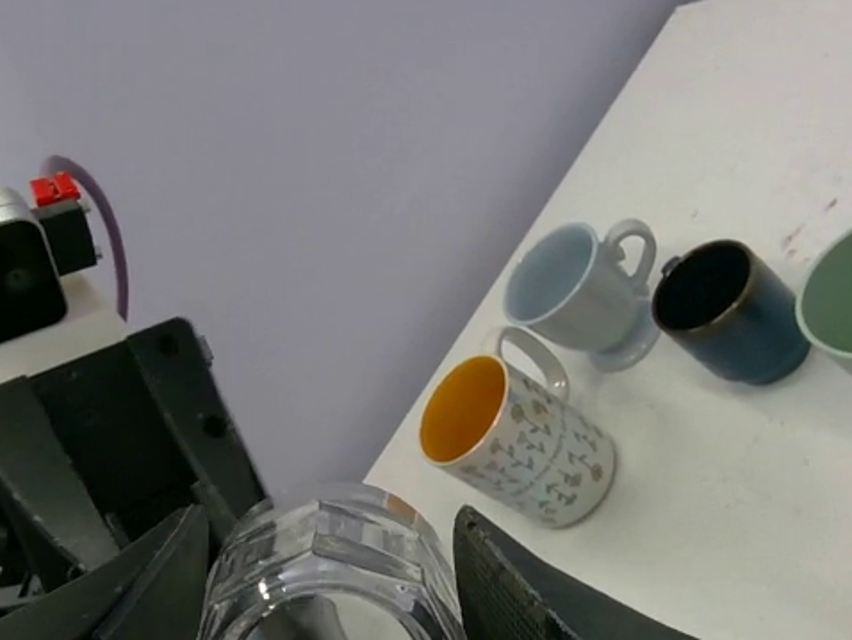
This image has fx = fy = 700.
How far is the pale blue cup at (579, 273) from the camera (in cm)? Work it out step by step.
Actual span ≈ 9.4 cm
Edge pixels: (578, 223), (583, 352)
Span in the image = √((583 - 578)² + (352 - 223)²) = 129 px
Depth = focal length · actual span / span in the image = 700 · 9.4 / 129 = 51.0 cm
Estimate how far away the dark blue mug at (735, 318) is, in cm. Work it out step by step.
Actual span ≈ 9.6 cm
Edge pixels: (675, 258), (789, 372)
Span in the image = √((789 - 675)² + (372 - 258)²) = 161 px
Depth = focal length · actual span / span in the image = 700 · 9.6 / 161 = 41.7 cm
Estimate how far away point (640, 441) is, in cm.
49.6
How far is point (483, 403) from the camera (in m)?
0.501
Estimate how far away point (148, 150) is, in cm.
64.9
